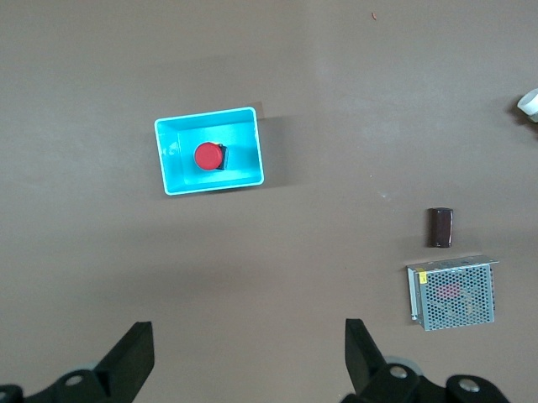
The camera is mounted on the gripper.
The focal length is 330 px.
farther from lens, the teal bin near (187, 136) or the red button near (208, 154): the teal bin
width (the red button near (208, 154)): 3.7 centimeters
